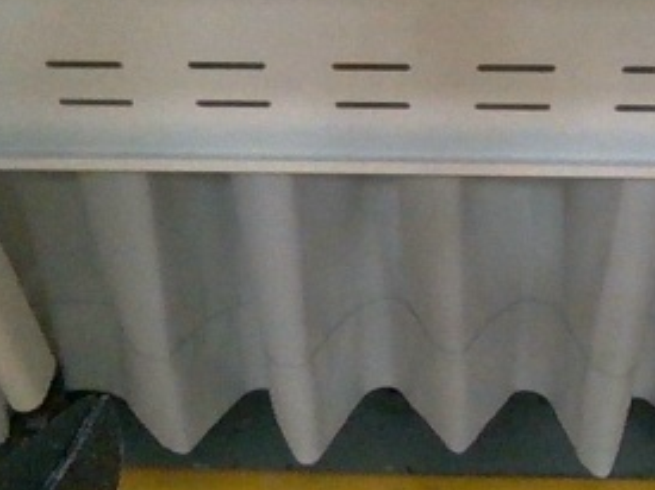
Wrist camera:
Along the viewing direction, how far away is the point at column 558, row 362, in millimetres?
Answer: Along the camera's viewing axis, the point at column 558, row 362 is 775 mm out.
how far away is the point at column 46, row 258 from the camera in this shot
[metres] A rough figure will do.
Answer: Measured from the camera, the point at column 46, row 258 is 0.76 m away.
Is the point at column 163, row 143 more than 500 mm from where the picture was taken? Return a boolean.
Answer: True
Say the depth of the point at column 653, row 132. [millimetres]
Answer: The camera sees the point at column 653, row 132 at a depth of 567 mm.
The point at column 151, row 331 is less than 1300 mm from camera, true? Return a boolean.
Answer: True
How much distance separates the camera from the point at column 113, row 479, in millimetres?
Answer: The point at column 113, row 479 appears at a camera distance of 102 mm.
